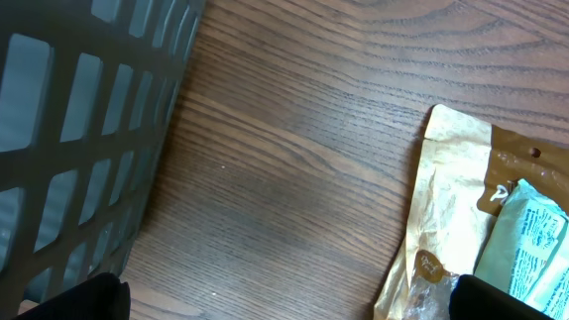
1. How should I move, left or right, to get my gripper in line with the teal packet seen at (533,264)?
Right.
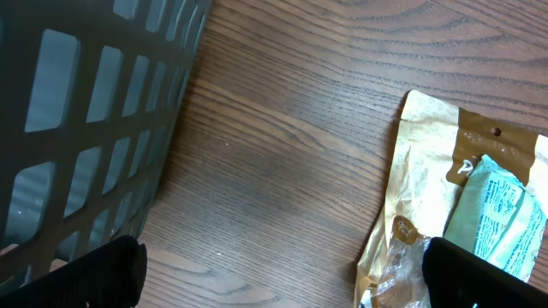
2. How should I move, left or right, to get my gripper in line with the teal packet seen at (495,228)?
Right.
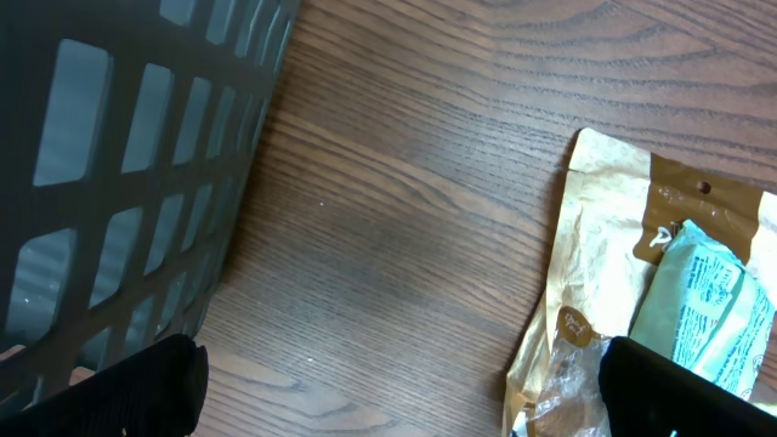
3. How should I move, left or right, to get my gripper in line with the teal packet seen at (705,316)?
Right.
